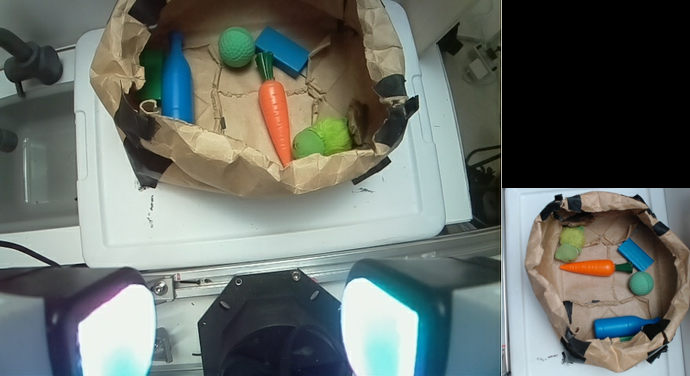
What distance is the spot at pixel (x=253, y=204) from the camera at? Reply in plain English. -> The distance between the camera and the spot at pixel (x=253, y=204) comes out to 28.9cm.
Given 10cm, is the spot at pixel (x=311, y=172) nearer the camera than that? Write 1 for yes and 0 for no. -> 0
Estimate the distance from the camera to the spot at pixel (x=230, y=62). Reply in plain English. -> The z-distance from the camera to the spot at pixel (x=230, y=62) is 28.2cm.
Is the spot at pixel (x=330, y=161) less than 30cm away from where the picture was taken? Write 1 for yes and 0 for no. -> 1
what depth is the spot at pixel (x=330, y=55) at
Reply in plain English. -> The spot at pixel (x=330, y=55) is at a depth of 28.2cm.
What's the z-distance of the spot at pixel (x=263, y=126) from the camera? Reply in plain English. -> The spot at pixel (x=263, y=126) is at a depth of 28.7cm.
